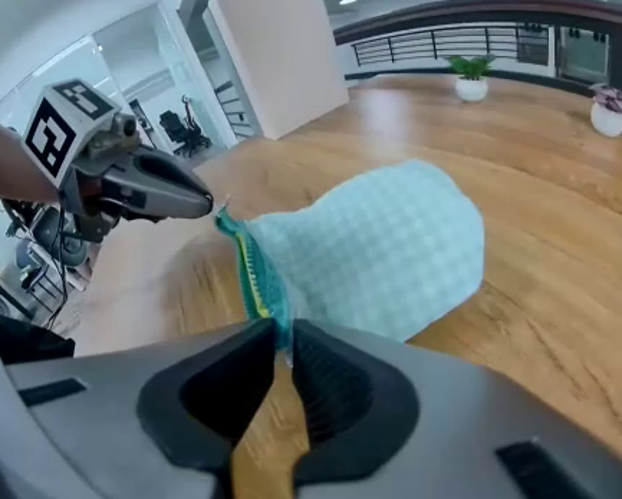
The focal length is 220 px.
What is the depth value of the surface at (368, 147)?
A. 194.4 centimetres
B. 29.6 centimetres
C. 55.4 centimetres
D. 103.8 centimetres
B. 29.6 centimetres
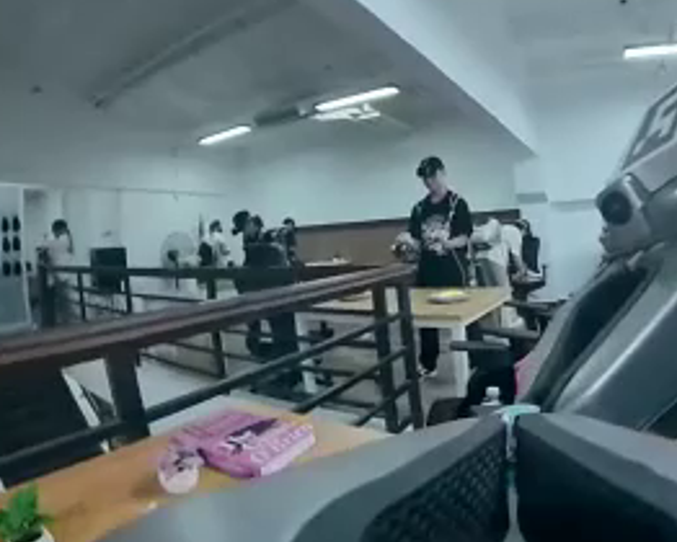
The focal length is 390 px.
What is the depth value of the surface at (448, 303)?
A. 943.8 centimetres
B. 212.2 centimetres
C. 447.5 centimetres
B. 212.2 centimetres
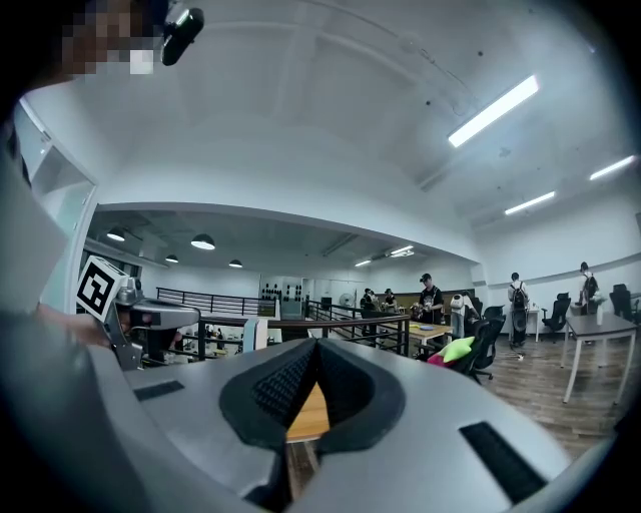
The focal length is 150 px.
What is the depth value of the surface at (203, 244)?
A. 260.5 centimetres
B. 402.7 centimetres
A. 260.5 centimetres
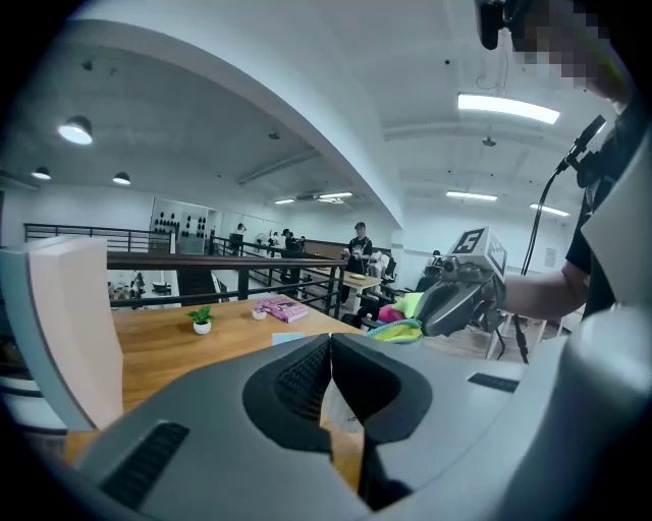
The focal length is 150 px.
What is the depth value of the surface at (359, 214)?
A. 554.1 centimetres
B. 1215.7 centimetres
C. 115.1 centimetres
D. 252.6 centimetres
A. 554.1 centimetres
